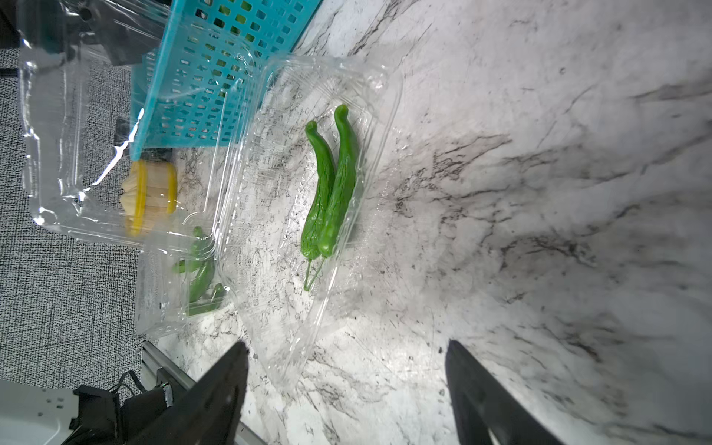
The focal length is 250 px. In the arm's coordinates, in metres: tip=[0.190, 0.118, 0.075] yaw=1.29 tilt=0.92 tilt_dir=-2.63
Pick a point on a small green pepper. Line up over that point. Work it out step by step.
Small green pepper: pixel (345, 183)
Where the gripper would land: (426, 322)
Offset right in the picture ≈ -0.047 m
Offset up in the picture ≈ 0.080 m
Picture right, in the arm's axes = (cos(yaw), sin(yaw)) = (cos(1.29), sin(1.29)) = (0.277, 0.961)
Picture up, in the arm's axes = (-sin(yaw), cos(yaw)) = (-0.961, 0.277)
Move = offset right × picture right + offset up × picture up = -0.047 × (0.277, 0.961) + 0.080 × (-0.961, 0.277) = (-0.090, -0.023) m
New position = tip + move = (0.190, 0.118) + (-0.090, -0.023) = (0.100, 0.095) m
Distance to move = √((-0.090)² + (-0.023)²) = 0.093 m
Lined up already (within 0.02 m)? 0.093 ≥ 0.02, so no
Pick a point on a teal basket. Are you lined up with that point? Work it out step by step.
Teal basket: pixel (221, 36)
Where the gripper would land: (426, 322)
Offset right in the picture ≈ -0.141 m
Offset up in the picture ≈ 0.205 m
Picture right, in the arm's axes = (cos(yaw), sin(yaw)) = (cos(1.29), sin(1.29)) = (0.277, 0.961)
Picture up, in the arm's axes = (-sin(yaw), cos(yaw)) = (-0.961, 0.277)
Move = offset right × picture right + offset up × picture up = -0.141 × (0.277, 0.961) + 0.205 × (-0.961, 0.277) = (-0.236, -0.079) m
New position = tip + move = (0.190, 0.118) + (-0.236, -0.079) = (-0.046, 0.039) m
Distance to move = √((-0.236)² + (-0.079)²) = 0.249 m
Lined up (within 0.02 m)? 0.249 ≥ 0.02, so no
